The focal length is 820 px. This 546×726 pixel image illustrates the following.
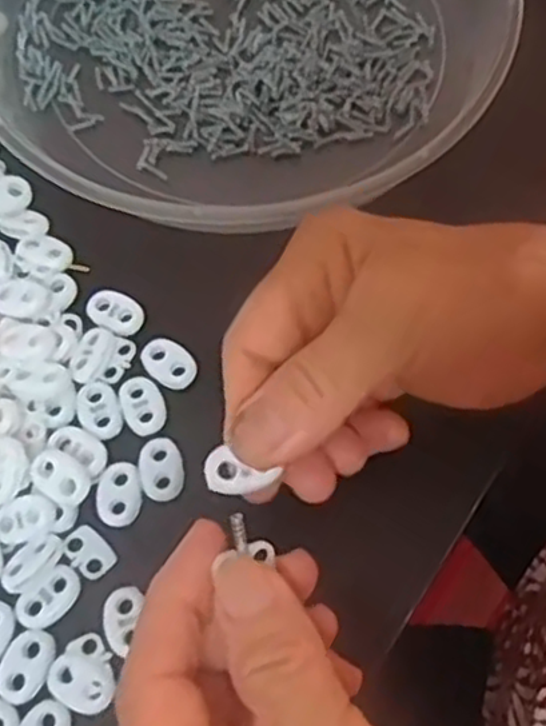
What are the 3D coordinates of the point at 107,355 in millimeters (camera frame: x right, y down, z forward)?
(-62, -3, 318)

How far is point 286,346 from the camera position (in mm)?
244

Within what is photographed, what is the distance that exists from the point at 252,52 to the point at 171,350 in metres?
0.149

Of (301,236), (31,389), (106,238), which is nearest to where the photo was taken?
(301,236)

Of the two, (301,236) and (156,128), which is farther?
(156,128)

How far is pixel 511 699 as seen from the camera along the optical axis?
1.209ft

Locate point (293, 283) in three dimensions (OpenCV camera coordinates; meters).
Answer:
(0.006, -0.024, 0.244)

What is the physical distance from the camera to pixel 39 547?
0.290 metres

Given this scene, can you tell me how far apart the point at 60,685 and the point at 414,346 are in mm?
162

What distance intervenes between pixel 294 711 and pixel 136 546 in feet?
0.388

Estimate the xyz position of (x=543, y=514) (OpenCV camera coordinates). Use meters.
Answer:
(0.186, 0.104, 0.552)

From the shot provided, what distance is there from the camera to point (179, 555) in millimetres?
225

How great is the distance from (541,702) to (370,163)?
0.781ft

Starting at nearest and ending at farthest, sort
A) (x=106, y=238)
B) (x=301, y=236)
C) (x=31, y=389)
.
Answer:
(x=301, y=236) < (x=31, y=389) < (x=106, y=238)

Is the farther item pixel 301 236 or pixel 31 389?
pixel 31 389

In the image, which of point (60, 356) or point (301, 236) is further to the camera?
point (60, 356)

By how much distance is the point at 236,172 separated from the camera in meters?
0.350

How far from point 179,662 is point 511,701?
0.226m

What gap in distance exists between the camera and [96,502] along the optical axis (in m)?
0.297

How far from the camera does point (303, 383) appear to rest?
230mm

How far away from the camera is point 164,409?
0.310 m

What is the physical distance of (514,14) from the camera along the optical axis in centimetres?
33.0

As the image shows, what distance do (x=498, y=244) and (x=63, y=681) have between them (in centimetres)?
19.6
